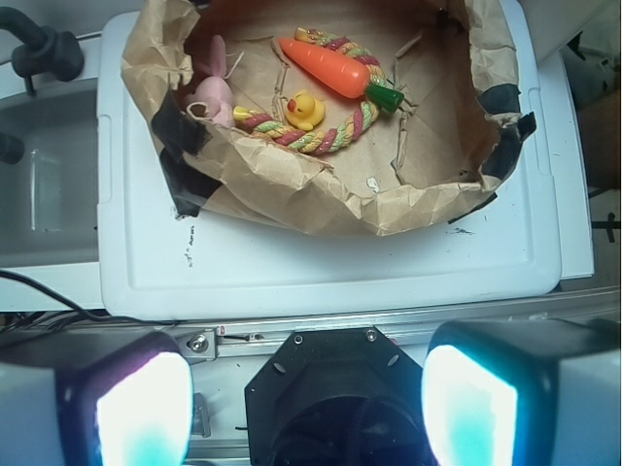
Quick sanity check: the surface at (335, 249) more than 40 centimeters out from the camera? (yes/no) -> no
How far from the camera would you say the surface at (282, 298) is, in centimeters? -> 26.9 centimeters
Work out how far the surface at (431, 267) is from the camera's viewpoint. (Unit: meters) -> 0.269 meters
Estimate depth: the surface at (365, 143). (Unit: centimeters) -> 26.6 centimeters
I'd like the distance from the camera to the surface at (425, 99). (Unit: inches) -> 10.3 inches
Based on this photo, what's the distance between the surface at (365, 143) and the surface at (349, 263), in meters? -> 0.102 meters
